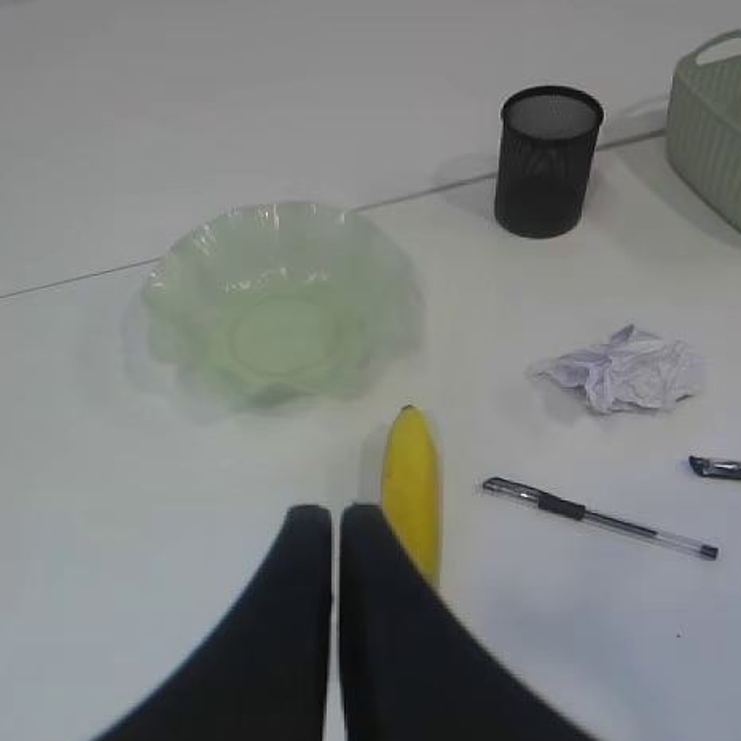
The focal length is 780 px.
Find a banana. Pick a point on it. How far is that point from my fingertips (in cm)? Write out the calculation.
Where the fingertips would meet: pixel (334, 563), depth ≈ 12.0 cm
Banana: pixel (408, 461), depth ≈ 52.8 cm
Ahead = object depth − fingertip depth = 52.8 − 12.0 = 40.8 cm
Right of the fingertips ≈ 5.8 cm
Down from the fingertips ≈ 3.9 cm
Distance = √(ahead² + right² + down²) = √(40.8² + 5.8² + 3.9²) = 41.4 cm
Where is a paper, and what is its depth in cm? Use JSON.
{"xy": [639, 370], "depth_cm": 56.2}
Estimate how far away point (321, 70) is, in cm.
94.0
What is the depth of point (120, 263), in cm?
74.7
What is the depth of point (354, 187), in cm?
79.2
